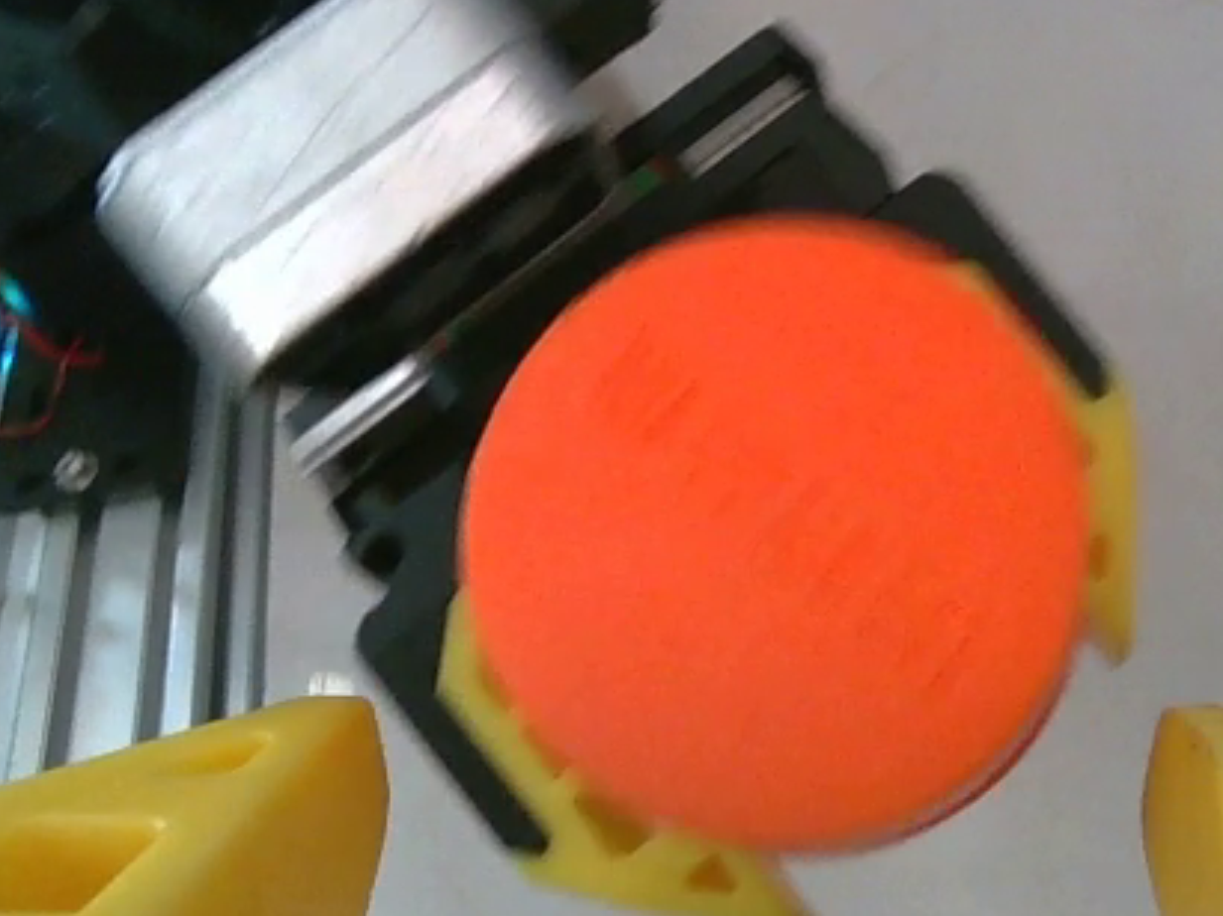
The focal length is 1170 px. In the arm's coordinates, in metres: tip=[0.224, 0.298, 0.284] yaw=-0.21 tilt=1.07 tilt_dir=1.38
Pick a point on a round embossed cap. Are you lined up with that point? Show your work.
Round embossed cap: at (772, 533)
Spot straight below the gripper: (766, 756)
Offset right in the image ≈ 0.001 m
Offset up in the image ≈ 0.010 m
Image right, in the arm's axes = (cos(yaw), sin(yaw)) = (cos(-0.21), sin(-0.21)) = (0.978, -0.208)
Image up, in the arm's axes = (-sin(yaw), cos(yaw)) = (0.208, 0.978)
Move = offset right × image right + offset up × image up = 0.001 × (0.978, -0.208) + 0.010 × (0.208, 0.978) = (0.003, 0.010) m
Target = tip + move = (0.224, 0.298) + (0.003, 0.010) = (0.227, 0.308) m
Distance to move = √(0.003² + 0.010²) = 0.010 m
Lined up (within 0.02 m)? 0.010 < 0.02, so yes
